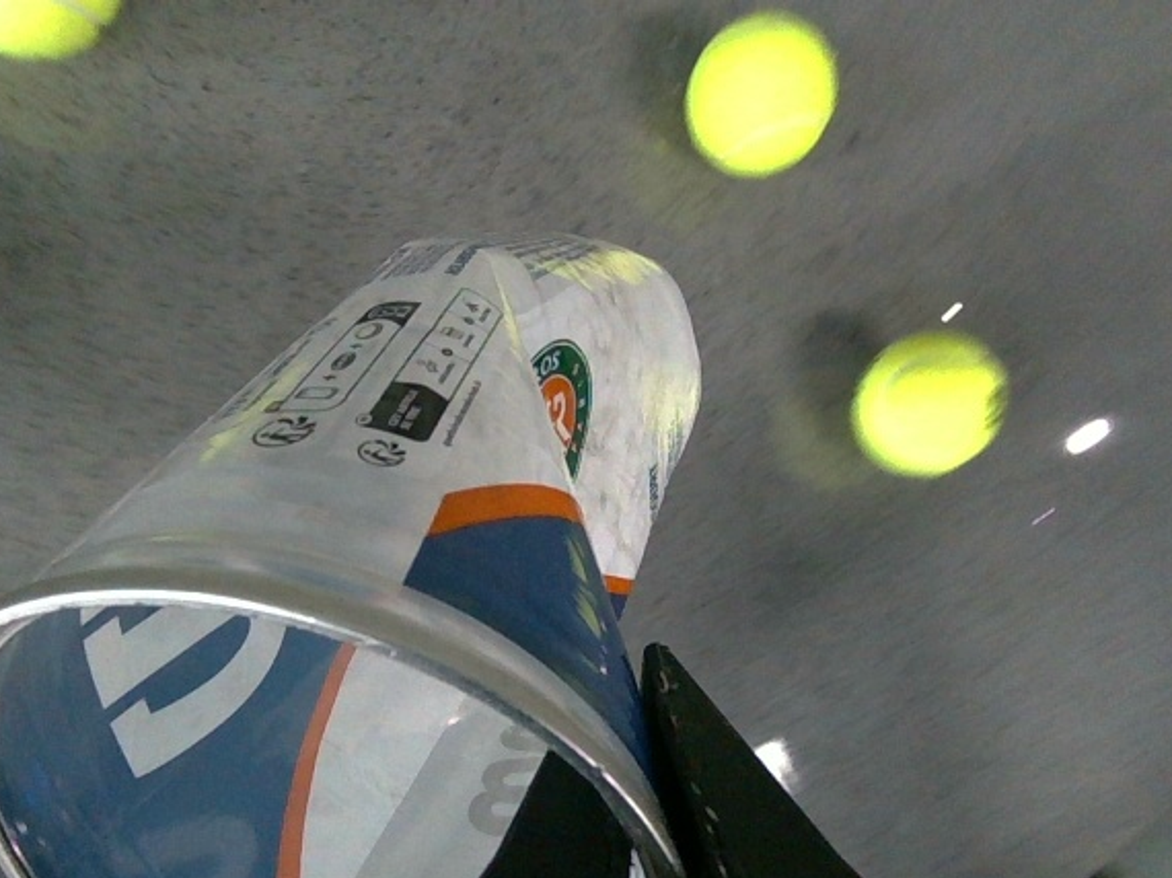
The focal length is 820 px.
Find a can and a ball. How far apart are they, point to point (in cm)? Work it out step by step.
Can: at (387, 554), depth ~ 6.9 cm
Ball: at (761, 91), depth ~ 35.0 cm
Difference in the image plane ~ 21.1 cm
Depth difference = 35.0 - 6.9 = 28.1 cm
Distance = sqrt(difference in the image plane**2 + depth difference**2) = sqrt(21.1**2 + 28.1**2) = 35.1 cm
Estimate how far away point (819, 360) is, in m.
0.418
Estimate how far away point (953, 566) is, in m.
0.447
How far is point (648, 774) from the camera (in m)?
0.079
